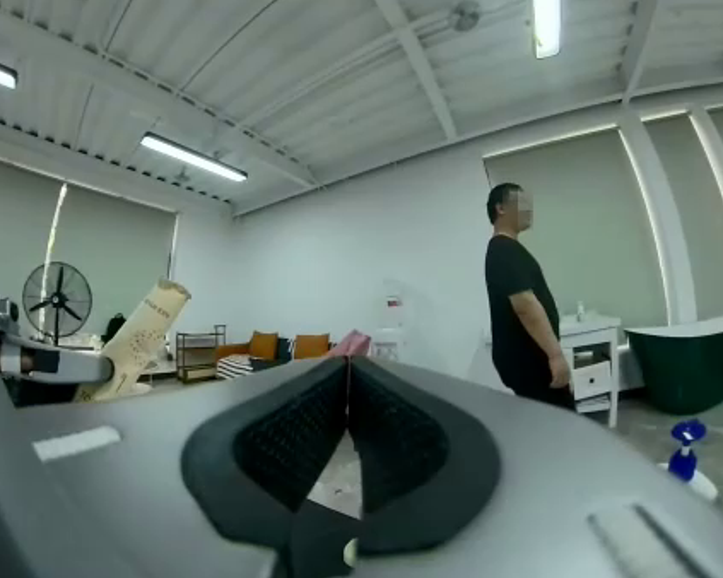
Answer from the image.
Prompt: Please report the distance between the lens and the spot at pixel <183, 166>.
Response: Approximately 270 cm

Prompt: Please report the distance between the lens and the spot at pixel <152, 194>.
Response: Approximately 296 cm

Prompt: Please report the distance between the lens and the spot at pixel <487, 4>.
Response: Approximately 80 cm

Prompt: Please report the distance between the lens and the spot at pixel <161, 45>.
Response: Approximately 101 cm

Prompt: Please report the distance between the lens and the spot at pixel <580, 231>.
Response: Approximately 202 cm

